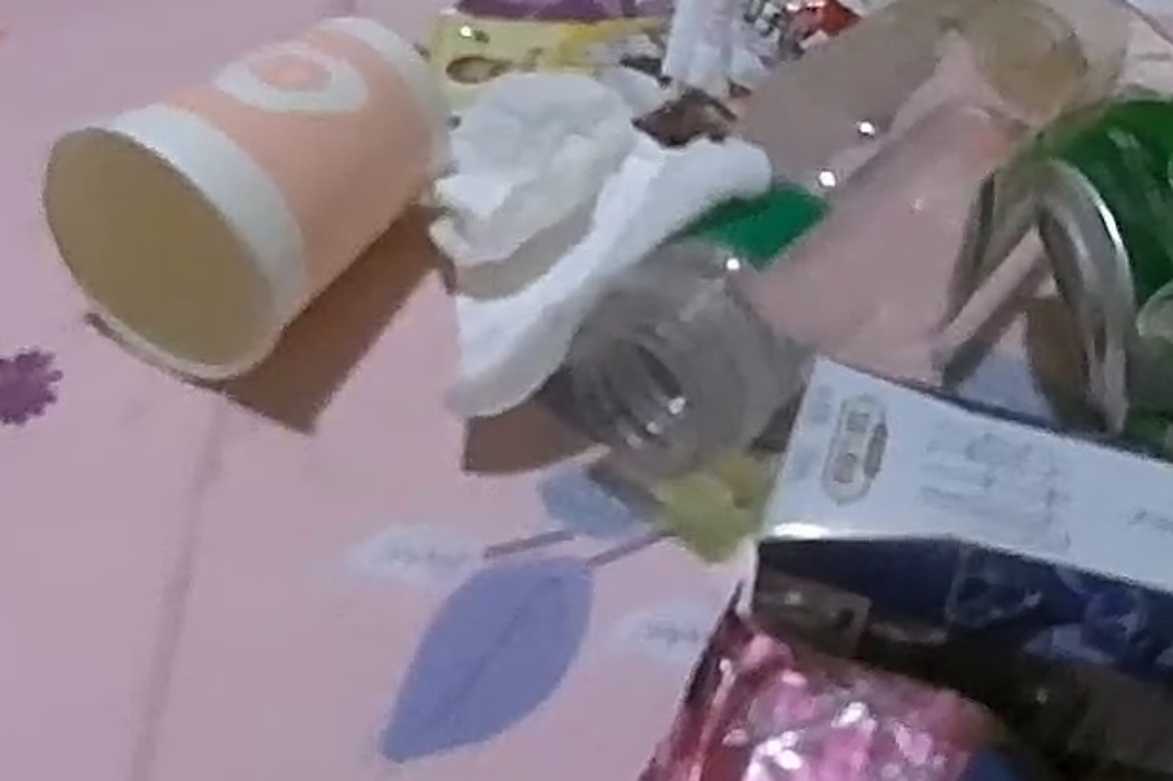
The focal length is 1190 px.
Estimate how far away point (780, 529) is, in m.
0.177
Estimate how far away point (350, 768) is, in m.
0.208
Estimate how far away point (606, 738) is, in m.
0.209
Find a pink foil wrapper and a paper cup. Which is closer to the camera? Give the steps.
Pink foil wrapper: pixel (818, 766), depth ≈ 16.7 cm
Paper cup: pixel (203, 214), depth ≈ 23.4 cm
Depths: 16.7 < 23.4
Closer to the camera: pink foil wrapper
